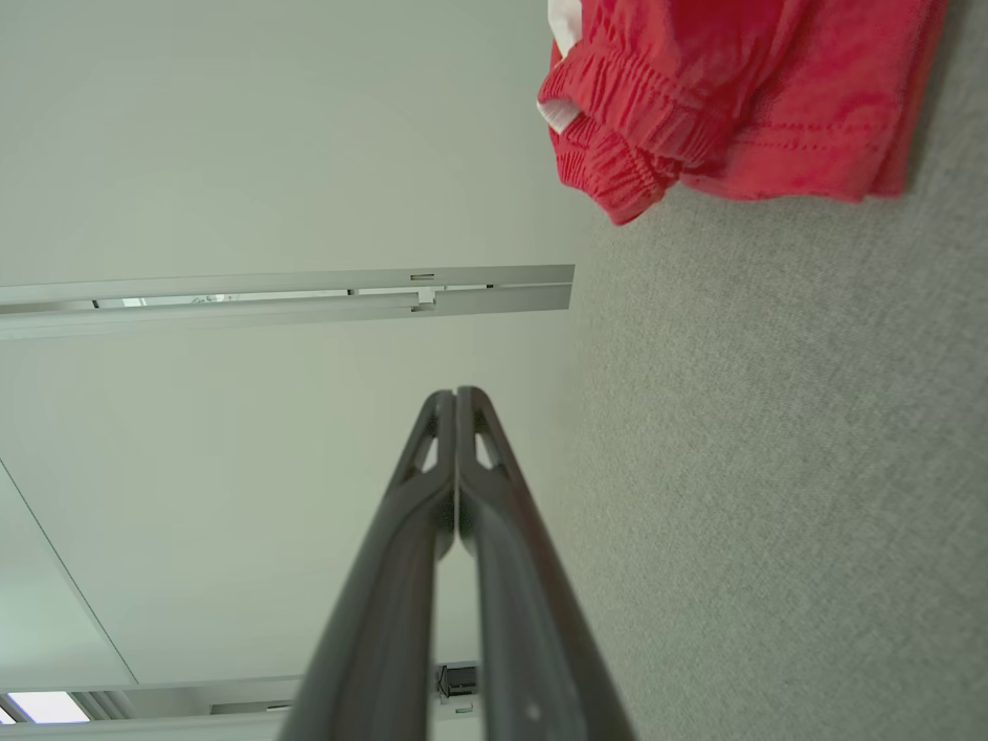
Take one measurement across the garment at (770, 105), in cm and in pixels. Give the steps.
Actual span ≈ 12.6 cm
Opposite edges: (538, 105), (919, 105)
Apparent span = 919 - 538 = 381 px
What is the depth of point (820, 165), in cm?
13.1
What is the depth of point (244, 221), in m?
0.72
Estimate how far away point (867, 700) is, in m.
0.15
